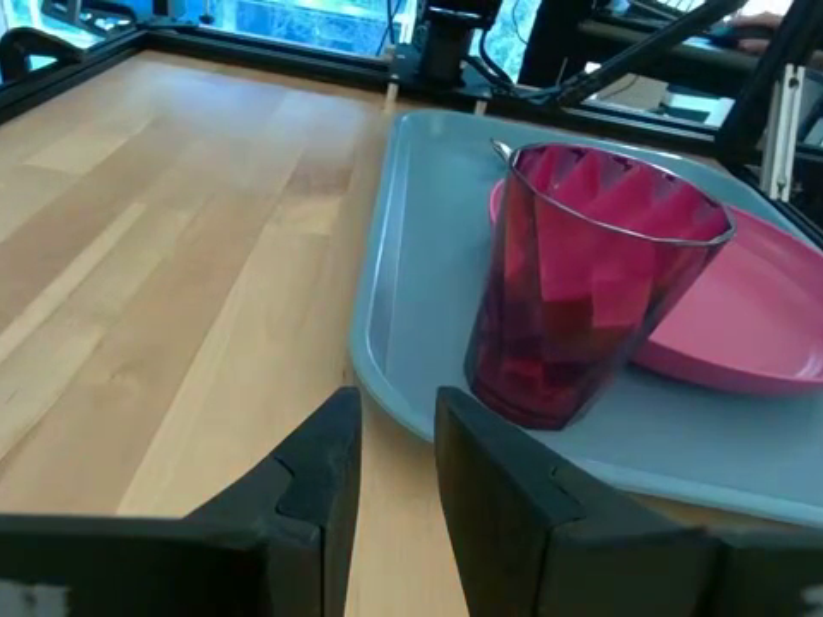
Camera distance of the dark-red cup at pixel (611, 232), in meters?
0.202 m
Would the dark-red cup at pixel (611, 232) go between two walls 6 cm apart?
No
